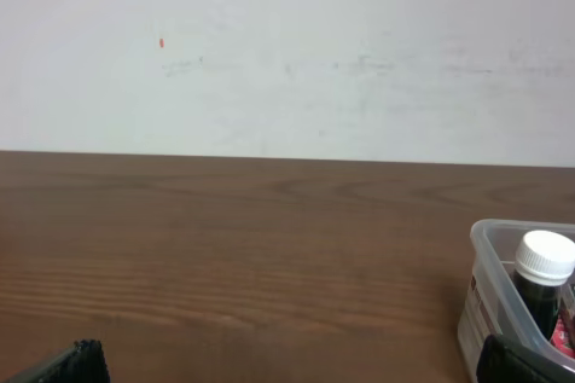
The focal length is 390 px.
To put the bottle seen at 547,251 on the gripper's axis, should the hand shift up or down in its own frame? Move the gripper down.
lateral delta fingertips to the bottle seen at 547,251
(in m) About 0.150 m to the right, I think.
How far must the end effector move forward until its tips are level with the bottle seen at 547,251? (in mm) I'd say 120 mm.
